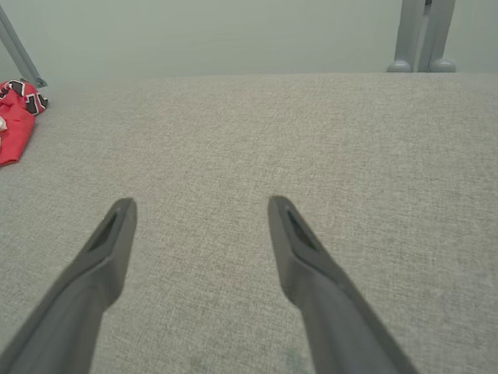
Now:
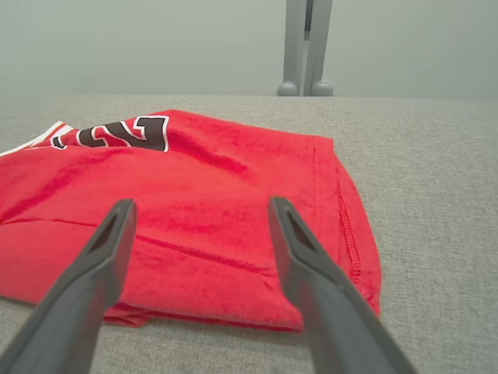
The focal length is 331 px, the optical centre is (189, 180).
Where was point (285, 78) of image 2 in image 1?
[396, 57]
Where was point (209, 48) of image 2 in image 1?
[308, 28]
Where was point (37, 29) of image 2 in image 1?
[127, 16]
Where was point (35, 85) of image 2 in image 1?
[122, 72]
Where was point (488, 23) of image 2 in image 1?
out of view
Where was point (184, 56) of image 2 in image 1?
[279, 38]
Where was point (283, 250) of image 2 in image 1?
on the gripper
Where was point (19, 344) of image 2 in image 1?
on the gripper
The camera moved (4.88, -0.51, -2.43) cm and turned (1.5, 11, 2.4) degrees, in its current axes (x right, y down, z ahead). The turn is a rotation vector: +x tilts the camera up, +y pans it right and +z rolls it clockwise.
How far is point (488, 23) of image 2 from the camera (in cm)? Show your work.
Match in image 1: out of view, so can't triangulate
Depth by eye ≈ 53.4 cm
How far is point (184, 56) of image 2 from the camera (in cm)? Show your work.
Match in image 1: (279, 38)
Lens distortion: small
Corrected for the turn = (279, 38) rotated by (-1.5, -11, -2.4) degrees = (207, 50)
Disparity in x = 207 − 184 = 23 px
Pixels from centre = 207 − 189 = 18 px
Depth = (focal length × move right − pixels from centre × move ahead) ÷ disparity = (331 × 4.88 − 18 × (-2.43)) ÷ 23 = (1615.28 − (-43.74)) ÷ 23 = 1659.02 ÷ 23 = 72.1 cm
